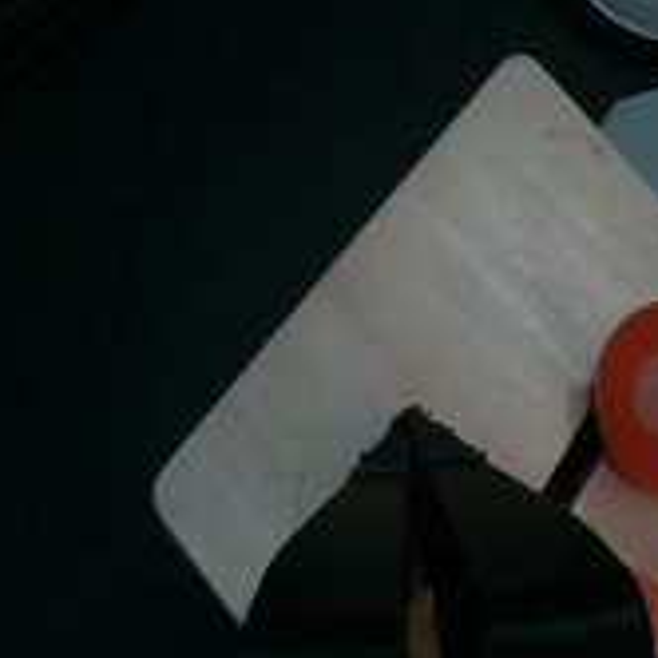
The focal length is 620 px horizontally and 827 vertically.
Question: Of the surface at x=29, y=291 and the pale wooden board @ x=441, y=275, which is a longer way from the camera?
Answer: surface at x=29, y=291

Question: The surface at x=81, y=184 is how far from the camera? Give it in cm.
Answer: 32.9

Question: farther from camera: the surface at x=29, y=580 or the surface at x=398, y=350?
Answer: surface at x=29, y=580

Question: If I'm looking through this camera, how far away is the surface at x=572, y=216? Give it in cm.
Answer: 16.9

Question: Between the pale wooden board @ x=441, y=275 and the surface at x=124, y=109, what's the distance? Give it in cm.
Answer: 23.8

